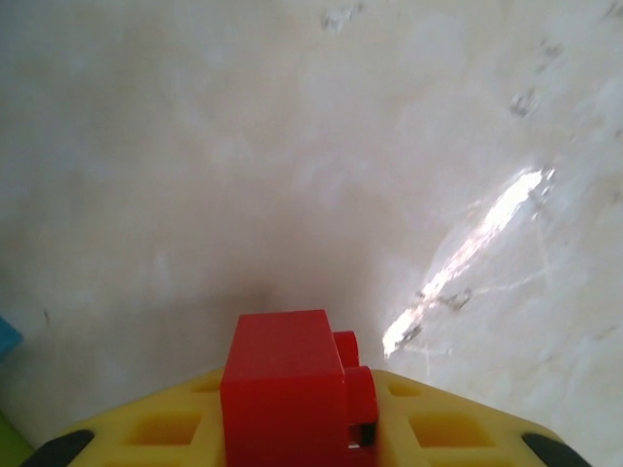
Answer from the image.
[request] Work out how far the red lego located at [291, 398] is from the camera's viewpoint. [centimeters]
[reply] 6.7 centimeters
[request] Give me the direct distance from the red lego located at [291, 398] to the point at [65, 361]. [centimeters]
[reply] 7.5 centimeters
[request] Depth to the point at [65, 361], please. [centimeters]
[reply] 10.9 centimeters
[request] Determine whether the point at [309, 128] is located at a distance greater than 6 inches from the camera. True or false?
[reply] false
